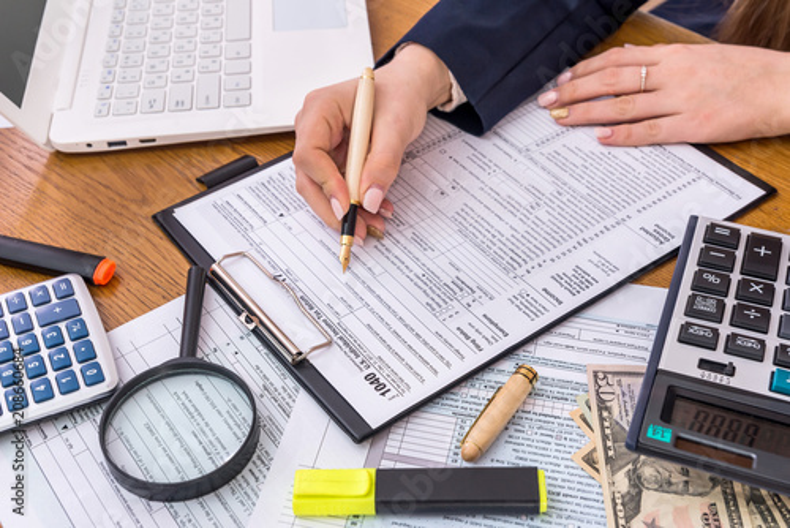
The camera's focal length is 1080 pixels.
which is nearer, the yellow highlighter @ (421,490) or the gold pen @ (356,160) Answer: the yellow highlighter
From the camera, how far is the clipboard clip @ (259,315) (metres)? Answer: 0.531 m
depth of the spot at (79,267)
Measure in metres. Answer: 0.553 m
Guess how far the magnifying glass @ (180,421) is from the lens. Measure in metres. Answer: 0.477 m
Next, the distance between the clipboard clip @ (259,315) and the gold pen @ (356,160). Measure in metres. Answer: 0.102 m
